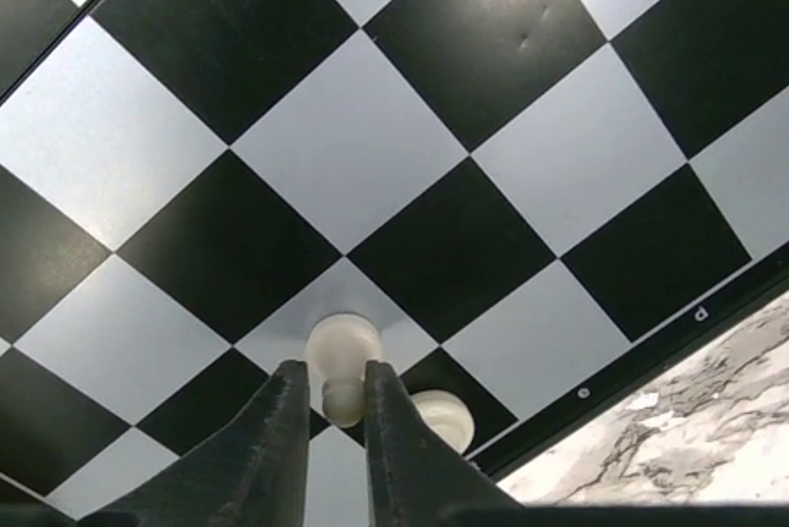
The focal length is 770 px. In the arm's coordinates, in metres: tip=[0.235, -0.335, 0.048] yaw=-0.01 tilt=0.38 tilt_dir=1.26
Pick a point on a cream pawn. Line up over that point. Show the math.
Cream pawn: at (342, 348)
Spot straight below the gripper: (331, 344)
Error right in the picture ~ 0.002 m
Error up in the picture ~ 0.001 m
Picture right, in the arm's axes = (cos(yaw), sin(yaw)) = (cos(-0.01), sin(-0.01)) = (1.000, -0.010)
Picture up, in the arm's axes = (-sin(yaw), cos(yaw)) = (0.010, 1.000)
Move = error right * picture right + error up * picture up = 0.002 * (1.000, -0.010) + 0.001 * (0.010, 1.000) = (0.002, 0.001) m
Target = tip + move = (0.235, -0.335) + (0.002, 0.001) = (0.237, -0.334) m
Distance to move = sqrt(0.002**2 + 0.001**2) = 0.002 m
Lined up already (within 0.02 m)? 0.002 < 0.02, so yes
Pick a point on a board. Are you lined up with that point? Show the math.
Board: at (606, 148)
Spot straight below the gripper: (331, 344)
Error right in the picture ~ 0.054 m
Error up in the picture ~ 0.040 m
Picture right, in the arm's axes = (cos(yaw), sin(yaw)) = (cos(-0.01), sin(-0.01)) = (1.000, -0.010)
Picture up, in the arm's axes = (-sin(yaw), cos(yaw)) = (0.010, 1.000)
Move = error right * picture right + error up * picture up = 0.054 * (1.000, -0.010) + 0.040 * (0.010, 1.000) = (0.054, 0.039) m
Target = tip + move = (0.235, -0.335) + (0.054, 0.039) = (0.289, -0.296) m
Distance to move = sqrt(0.054**2 + 0.039**2) = 0.067 m
Lined up (within 0.02 m)? 0.067 >= 0.02, so no
